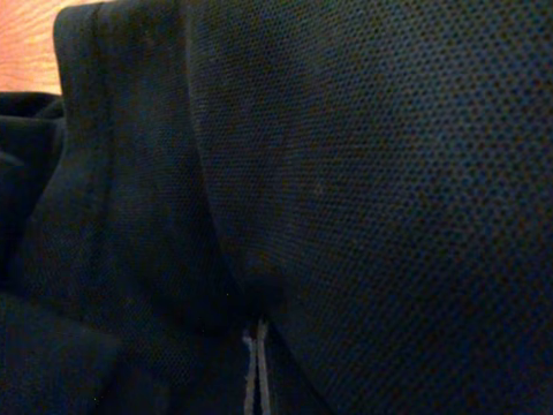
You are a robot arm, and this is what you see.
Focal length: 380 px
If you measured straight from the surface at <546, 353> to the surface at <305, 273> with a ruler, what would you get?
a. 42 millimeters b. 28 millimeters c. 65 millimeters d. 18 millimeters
a. 42 millimeters
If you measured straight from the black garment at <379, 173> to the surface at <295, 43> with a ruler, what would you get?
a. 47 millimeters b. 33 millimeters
b. 33 millimeters
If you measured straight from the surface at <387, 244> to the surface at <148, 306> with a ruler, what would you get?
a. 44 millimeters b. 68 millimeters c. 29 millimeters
b. 68 millimeters
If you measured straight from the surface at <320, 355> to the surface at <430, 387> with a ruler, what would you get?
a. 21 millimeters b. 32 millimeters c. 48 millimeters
a. 21 millimeters
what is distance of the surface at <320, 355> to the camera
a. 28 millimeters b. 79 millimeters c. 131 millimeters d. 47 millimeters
b. 79 millimeters
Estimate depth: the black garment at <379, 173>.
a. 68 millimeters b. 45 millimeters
a. 68 millimeters
